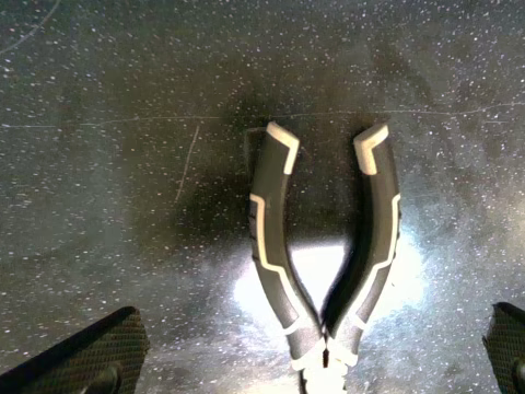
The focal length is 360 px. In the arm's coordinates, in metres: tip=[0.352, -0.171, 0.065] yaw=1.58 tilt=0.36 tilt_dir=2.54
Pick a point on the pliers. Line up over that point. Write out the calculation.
Pliers: at (278, 269)
Where the gripper would land: (294, 277)
Gap right in the image: about -0.006 m
Gap up in the image: about 0.004 m
Image right, in the arm's axes = (cos(yaw), sin(yaw)) = (cos(1.58), sin(1.58)) = (-0.009, 1.000)
Image up, in the arm's axes = (-sin(yaw), cos(yaw)) = (-1.000, -0.009)
Move = gap right * image right + gap up * image up = -0.006 * (-0.009, 1.000) + 0.004 * (-1.000, -0.009) = (-0.004, -0.006) m
New position = tip + move = (0.352, -0.171) + (-0.004, -0.006) = (0.348, -0.177) m
Distance to move = sqrt((-0.004)^2 + (-0.006)^2) = 0.007 m
Lined up to begin with (within 0.02 m)? 0.007 < 0.02, so yes
